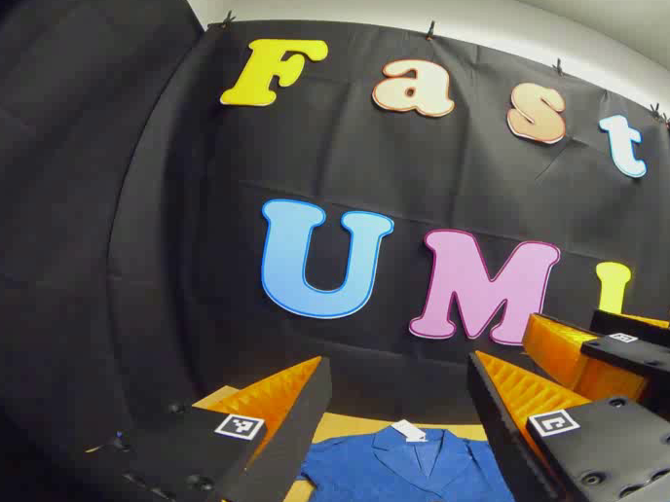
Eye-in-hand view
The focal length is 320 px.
**What's the range from the camera to the bench at x=355, y=427? (Unit: millimeters) Leave out the unit.**
700

**From where the camera is, is the spot at pixel x=500, y=412 the more distant one compared to the spot at pixel x=171, y=71?**
No

**how far away is the spot at pixel x=414, y=388 from the camera in this shot
(Unit: millimeters) Leave out the unit.**
715

**Estimate the distance from the camera to the spot at pixel x=445, y=148. (Unit: millimeters) Leave out the unit.**
714

